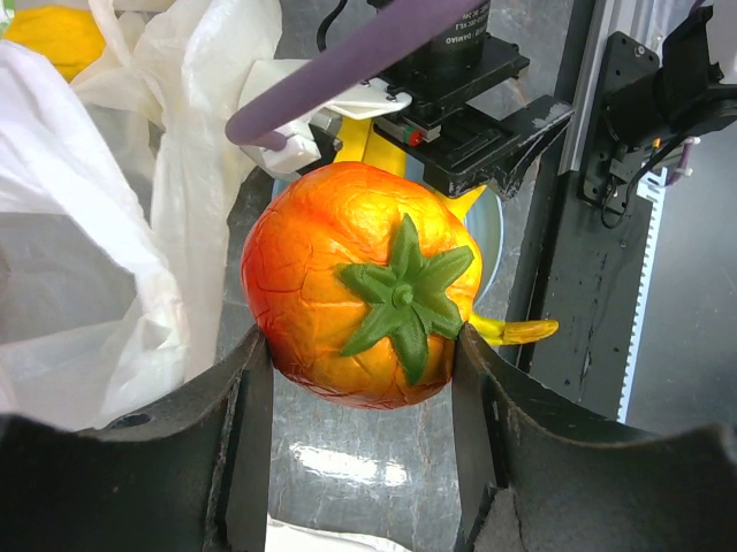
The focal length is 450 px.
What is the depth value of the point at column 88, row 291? around 30.9 cm
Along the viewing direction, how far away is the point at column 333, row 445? around 35.9 cm
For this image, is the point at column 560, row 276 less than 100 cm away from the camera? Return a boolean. true
